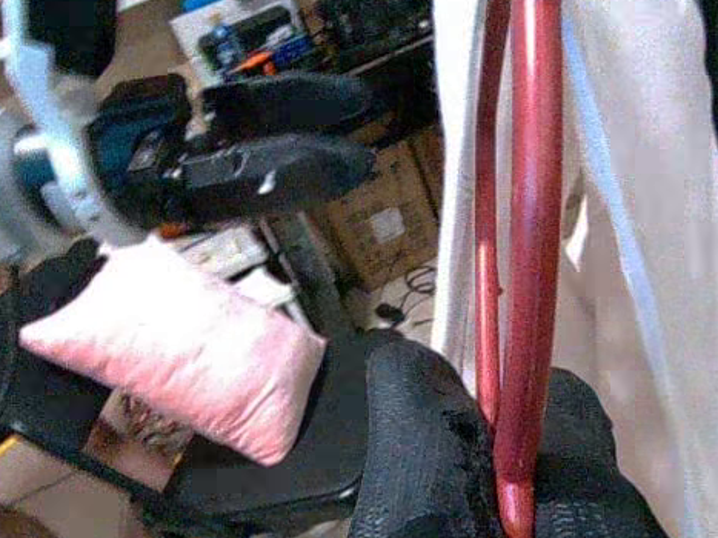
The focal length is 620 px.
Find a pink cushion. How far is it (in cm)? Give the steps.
Pixel: (156, 329)
Endpoints: (84, 291), (306, 400)
Apparent span = √((306 − 84)² + (400 − 291)²) = 247 px
True span ≈ 33.7 cm
Distance = focal length × true span ÷ apparent span = 620 × 33.7 ÷ 247 = 84.6 cm
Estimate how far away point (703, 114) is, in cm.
17.0
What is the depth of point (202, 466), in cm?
93.9
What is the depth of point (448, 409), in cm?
7.4
